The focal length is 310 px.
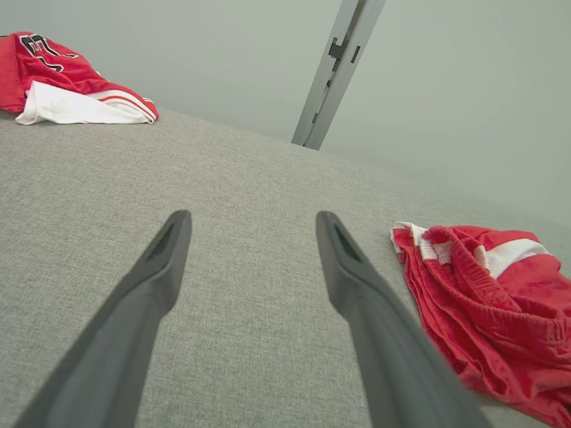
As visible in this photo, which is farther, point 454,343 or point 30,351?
point 454,343

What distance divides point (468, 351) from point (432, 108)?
26.39 inches

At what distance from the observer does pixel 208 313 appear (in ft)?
0.65

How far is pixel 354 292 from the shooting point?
0.08 meters

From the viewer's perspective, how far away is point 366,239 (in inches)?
12.29

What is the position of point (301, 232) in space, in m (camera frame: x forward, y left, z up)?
(0.286, -0.014, -0.016)

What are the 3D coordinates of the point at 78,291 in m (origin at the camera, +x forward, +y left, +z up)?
(0.176, 0.127, -0.048)

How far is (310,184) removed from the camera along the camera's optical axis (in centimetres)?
36.6

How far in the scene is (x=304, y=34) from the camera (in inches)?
25.21

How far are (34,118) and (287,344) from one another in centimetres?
33.3

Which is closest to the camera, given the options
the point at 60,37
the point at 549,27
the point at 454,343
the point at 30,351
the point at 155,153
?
the point at 30,351

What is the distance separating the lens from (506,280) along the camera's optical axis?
10.95 inches

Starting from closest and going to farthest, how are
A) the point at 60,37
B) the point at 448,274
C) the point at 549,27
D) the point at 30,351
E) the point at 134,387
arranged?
the point at 134,387 → the point at 30,351 → the point at 448,274 → the point at 60,37 → the point at 549,27

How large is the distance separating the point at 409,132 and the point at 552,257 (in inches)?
21.93

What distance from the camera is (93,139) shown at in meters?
0.30

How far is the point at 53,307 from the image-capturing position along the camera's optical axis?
164 millimetres

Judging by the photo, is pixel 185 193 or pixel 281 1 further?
pixel 281 1

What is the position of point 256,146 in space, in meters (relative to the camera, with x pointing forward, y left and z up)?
(0.409, 0.039, 0.090)

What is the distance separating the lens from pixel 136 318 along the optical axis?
0.07 m

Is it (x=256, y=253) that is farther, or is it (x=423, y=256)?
(x=423, y=256)

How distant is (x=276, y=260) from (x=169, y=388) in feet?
0.39

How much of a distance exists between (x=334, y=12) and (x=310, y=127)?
24.6cm

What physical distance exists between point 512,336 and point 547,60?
2.540ft
